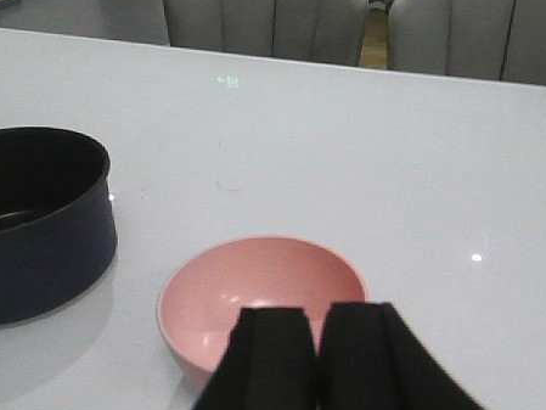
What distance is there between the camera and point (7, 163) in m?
0.541

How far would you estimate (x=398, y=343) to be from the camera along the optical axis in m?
0.101

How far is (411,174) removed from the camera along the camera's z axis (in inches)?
25.26

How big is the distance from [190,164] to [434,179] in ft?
0.871

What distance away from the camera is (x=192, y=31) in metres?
1.406

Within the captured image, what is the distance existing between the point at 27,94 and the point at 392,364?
2.717 feet

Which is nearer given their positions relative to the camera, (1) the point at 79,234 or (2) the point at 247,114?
(1) the point at 79,234

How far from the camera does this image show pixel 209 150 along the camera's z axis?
27.17 inches

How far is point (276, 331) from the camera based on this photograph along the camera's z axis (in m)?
0.105

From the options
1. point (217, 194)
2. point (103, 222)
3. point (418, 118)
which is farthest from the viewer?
point (418, 118)

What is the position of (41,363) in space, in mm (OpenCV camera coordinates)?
(-156, 107, 421)

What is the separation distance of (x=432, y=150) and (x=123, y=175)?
34.9cm

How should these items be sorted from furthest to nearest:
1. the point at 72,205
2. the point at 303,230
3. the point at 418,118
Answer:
the point at 418,118 → the point at 303,230 → the point at 72,205

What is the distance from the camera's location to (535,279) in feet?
1.620

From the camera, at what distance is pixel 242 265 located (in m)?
0.436

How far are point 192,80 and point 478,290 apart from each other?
0.544 m

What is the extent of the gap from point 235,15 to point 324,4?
8.99 inches

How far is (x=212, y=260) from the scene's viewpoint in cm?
42.7

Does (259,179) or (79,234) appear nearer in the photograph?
(79,234)

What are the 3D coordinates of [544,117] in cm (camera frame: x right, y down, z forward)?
(35.5, -11.5, 76.9)

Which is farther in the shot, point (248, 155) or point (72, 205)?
point (248, 155)

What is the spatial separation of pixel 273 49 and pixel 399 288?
108.2 centimetres

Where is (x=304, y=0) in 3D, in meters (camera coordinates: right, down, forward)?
(0.073, -0.469, 1.363)
